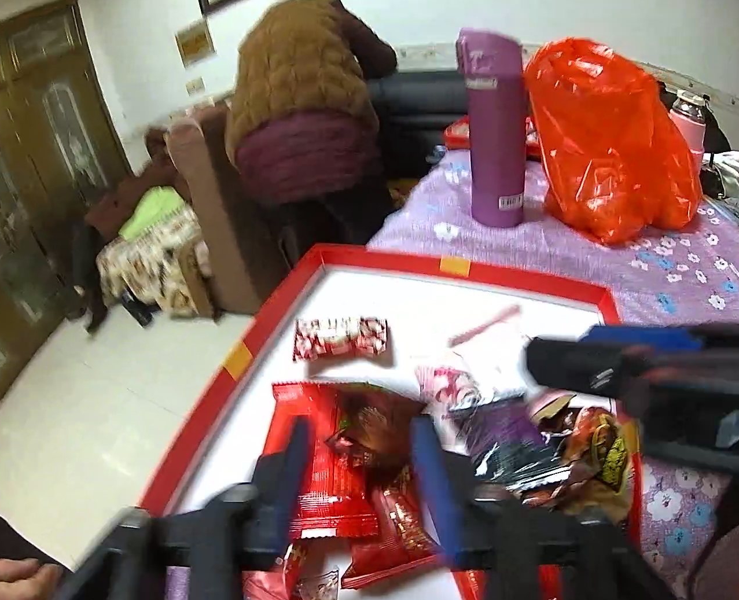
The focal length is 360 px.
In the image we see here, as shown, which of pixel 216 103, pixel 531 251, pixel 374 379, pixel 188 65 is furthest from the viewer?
pixel 188 65

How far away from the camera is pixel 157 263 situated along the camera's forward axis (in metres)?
1.405

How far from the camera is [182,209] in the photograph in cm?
166.5

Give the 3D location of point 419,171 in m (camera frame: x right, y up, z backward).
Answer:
(0.211, 0.545, -1.428)

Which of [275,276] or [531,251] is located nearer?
[531,251]

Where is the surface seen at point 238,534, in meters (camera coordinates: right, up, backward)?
(-0.029, -0.050, -0.061)

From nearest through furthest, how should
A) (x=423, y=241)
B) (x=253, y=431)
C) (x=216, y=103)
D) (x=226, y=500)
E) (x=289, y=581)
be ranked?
(x=226, y=500) < (x=289, y=581) < (x=253, y=431) < (x=423, y=241) < (x=216, y=103)

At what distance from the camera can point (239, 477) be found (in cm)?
17.8

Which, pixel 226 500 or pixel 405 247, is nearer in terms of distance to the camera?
pixel 226 500

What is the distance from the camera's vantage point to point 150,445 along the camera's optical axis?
3.357 feet

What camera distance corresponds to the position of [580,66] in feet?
0.876

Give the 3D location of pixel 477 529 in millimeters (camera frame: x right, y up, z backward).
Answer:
(22, -46, -59)

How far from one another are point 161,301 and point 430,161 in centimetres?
139.7

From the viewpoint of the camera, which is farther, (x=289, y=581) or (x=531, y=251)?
(x=531, y=251)

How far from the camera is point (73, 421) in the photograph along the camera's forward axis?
1148mm

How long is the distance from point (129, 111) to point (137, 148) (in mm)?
342

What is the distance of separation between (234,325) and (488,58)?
142.9 centimetres

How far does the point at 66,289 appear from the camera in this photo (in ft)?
6.429

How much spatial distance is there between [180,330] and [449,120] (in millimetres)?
1524

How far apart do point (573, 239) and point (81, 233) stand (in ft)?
7.459

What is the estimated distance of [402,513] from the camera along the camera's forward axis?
0.130m

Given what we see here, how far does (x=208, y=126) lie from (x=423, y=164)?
0.853 metres

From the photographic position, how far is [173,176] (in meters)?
1.824
